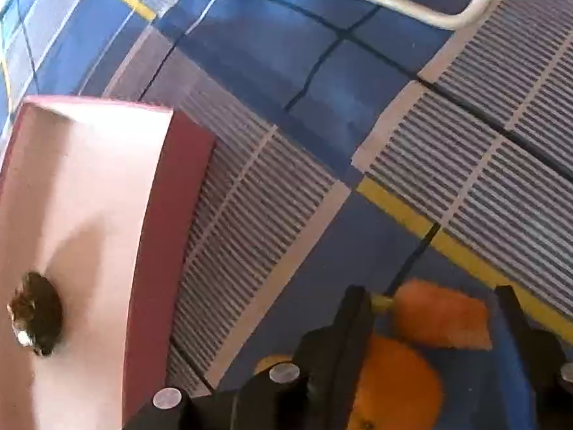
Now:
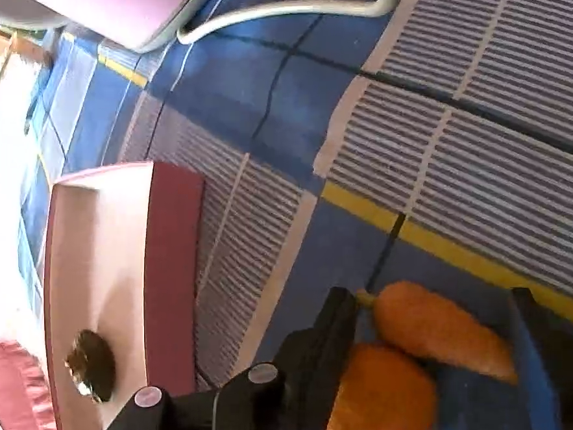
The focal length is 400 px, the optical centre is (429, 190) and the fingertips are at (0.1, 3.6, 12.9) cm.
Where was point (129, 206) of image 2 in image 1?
[115, 148]
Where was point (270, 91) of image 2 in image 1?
[313, 69]
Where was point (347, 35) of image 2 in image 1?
[405, 36]
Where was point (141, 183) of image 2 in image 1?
[150, 131]
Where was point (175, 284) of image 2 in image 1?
[168, 247]
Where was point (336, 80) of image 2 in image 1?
[389, 78]
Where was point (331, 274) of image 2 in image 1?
[351, 269]
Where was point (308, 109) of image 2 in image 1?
[354, 99]
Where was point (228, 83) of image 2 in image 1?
[260, 46]
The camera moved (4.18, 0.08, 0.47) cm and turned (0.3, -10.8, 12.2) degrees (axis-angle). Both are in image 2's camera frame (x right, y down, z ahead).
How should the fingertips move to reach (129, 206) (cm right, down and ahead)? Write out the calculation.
In image 1: (115, 148)
Lens distortion: significant, but it mostly cancels in the depth
Corrected for the turn = (115, 148) rotated by (-0.3, 10.8, -12.2) degrees = (221, 207)
Parallax in x = 221 - 129 = 92 px
Pixels from centre = 221 - 429 = -208 px
Depth = (focal length * move right - pixels from centre * move ahead) / parallax = (400 * 4.18 - (-208) * 0.47) / 92 = (1672 - (-97.76)) / 92 = 1769.76 / 92 = 19.2 cm
Right of the camera: about -18.1 cm
Down from the camera: about 1.0 cm
Offset = (right, down, depth) - fingertips = (-18.1, 1.0, 19.2) - (0.1, 3.6, 12.9) = (-18.2, -2.6, 6.3) cm
Between the fingers? no
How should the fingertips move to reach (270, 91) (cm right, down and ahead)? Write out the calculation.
In image 1: (313, 69)
Lens distortion: significant, but it mostly cancels in the depth
Corrected for the turn = (313, 69) rotated by (-0.3, 10.8, -12.2) degrees = (370, 94)
Parallax in x = 370 - 270 = 100 px
Pixels from centre = 370 - 429 = -59 px
Depth = (focal length * move right - pixels from centre * move ahead) / parallax = (400 * 4.18 - (-59) * 0.47) / 100 = (1672 - (-27.73)) / 100 = 1699.73 / 100 = 17.0 cm
Right of the camera: about -7.3 cm
Down from the camera: about -4.5 cm
Offset = (right, down, depth) - fingertips = (-7.3, -4.5, 17.0) - (0.1, 3.6, 12.9) = (-7.4, -8.1, 4.1) cm
Between the fingers? no
